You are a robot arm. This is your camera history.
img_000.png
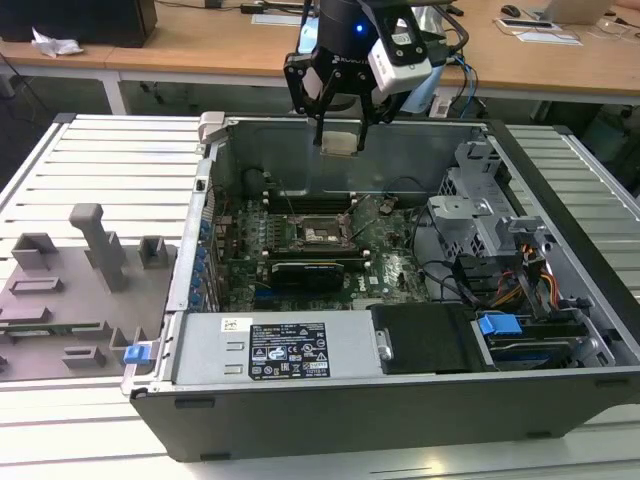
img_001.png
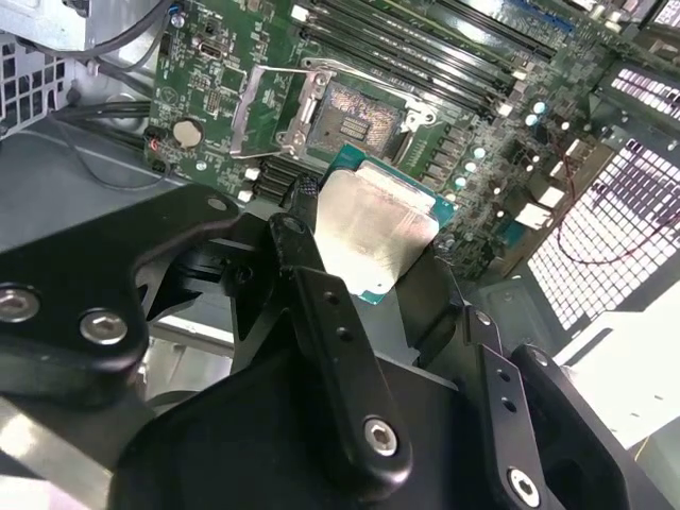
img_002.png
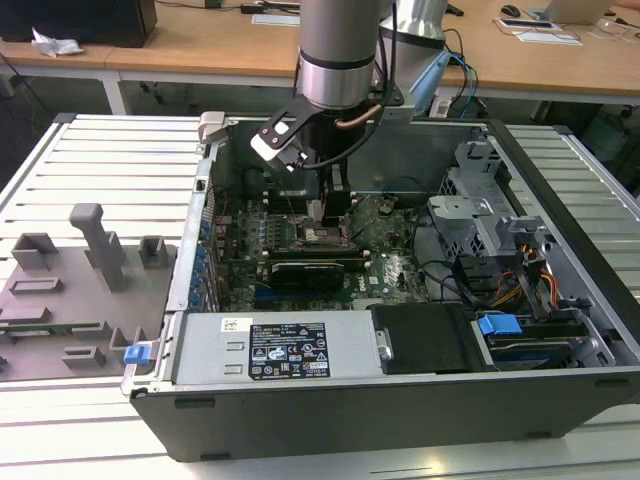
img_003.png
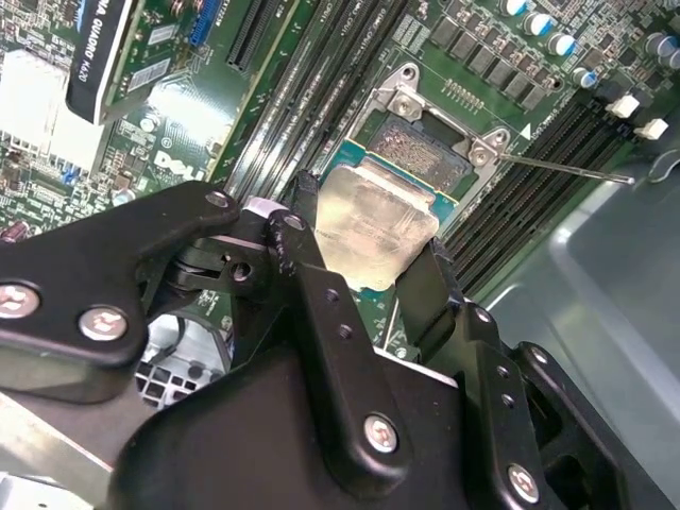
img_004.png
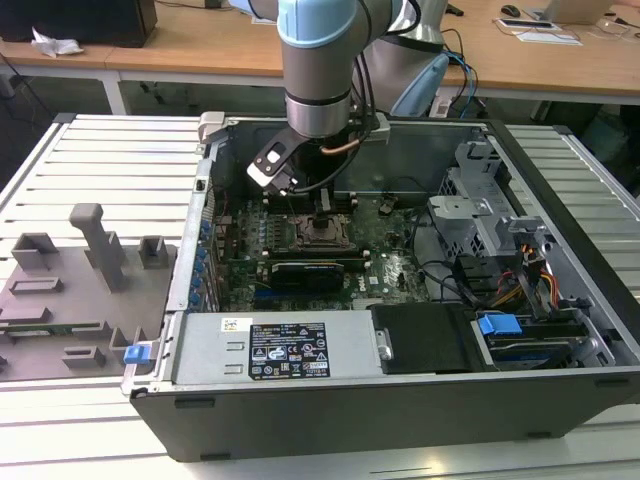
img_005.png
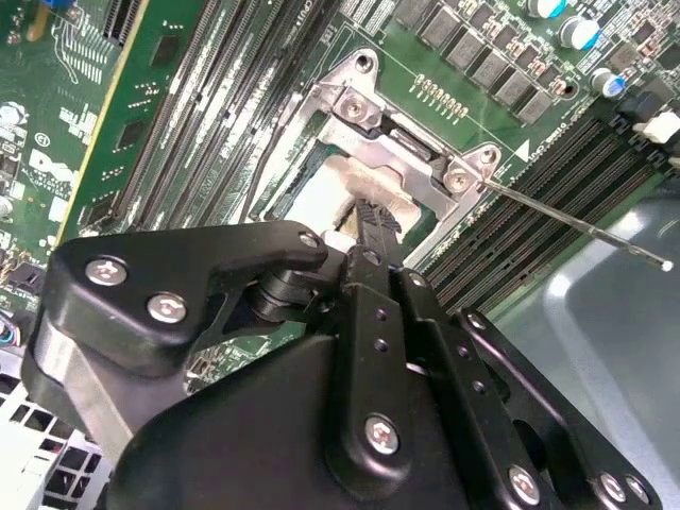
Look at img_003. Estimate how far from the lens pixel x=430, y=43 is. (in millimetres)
~182 mm.

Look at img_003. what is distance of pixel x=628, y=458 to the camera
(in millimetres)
~89 mm.

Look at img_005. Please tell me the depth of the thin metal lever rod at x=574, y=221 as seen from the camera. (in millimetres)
~114 mm.

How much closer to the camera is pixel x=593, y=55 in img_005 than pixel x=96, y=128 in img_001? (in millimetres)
194 mm.

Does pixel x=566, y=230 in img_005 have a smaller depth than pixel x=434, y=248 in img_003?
No.

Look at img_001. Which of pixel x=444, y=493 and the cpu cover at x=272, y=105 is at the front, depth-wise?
Pixel x=444, y=493.

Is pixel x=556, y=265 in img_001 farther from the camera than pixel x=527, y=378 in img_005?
Yes.

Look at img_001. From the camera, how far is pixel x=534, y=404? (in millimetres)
~104 mm.

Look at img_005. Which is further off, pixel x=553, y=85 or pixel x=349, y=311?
Pixel x=553, y=85.

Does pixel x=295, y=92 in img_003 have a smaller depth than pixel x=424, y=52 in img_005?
No.

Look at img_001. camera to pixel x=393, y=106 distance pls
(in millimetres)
~298 mm.

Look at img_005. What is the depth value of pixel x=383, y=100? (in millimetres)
~140 mm.

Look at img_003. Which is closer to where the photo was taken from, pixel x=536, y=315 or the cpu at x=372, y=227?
The cpu at x=372, y=227.

